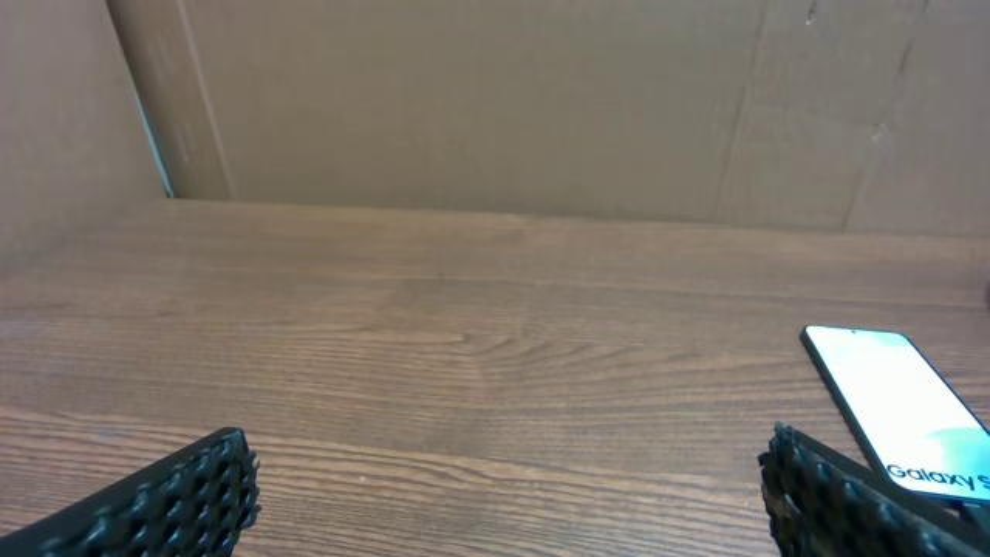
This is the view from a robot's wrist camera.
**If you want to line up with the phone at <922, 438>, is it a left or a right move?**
Right

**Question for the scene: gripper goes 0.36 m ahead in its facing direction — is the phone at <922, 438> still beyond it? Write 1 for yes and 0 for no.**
0

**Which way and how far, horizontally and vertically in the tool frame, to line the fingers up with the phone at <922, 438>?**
0.260 m right, 0.148 m down

